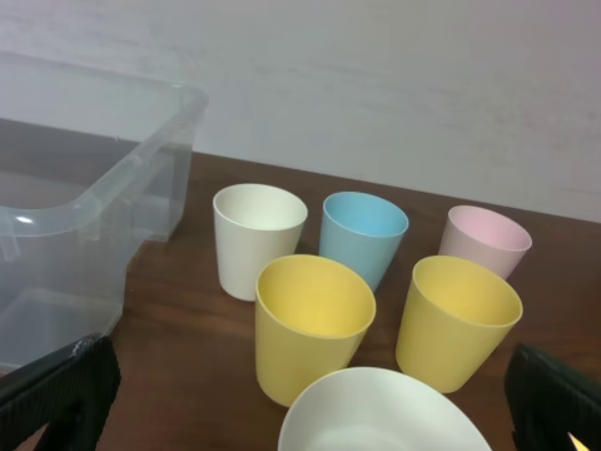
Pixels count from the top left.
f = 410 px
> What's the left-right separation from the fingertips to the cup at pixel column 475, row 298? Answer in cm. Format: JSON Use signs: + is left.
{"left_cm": -13}
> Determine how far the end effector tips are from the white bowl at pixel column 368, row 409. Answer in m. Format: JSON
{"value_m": 0.18}
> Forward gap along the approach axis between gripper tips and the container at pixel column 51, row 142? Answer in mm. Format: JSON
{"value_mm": 330}
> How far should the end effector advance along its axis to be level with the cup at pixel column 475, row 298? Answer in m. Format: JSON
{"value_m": 0.19}
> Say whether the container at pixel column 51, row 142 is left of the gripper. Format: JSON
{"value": true}
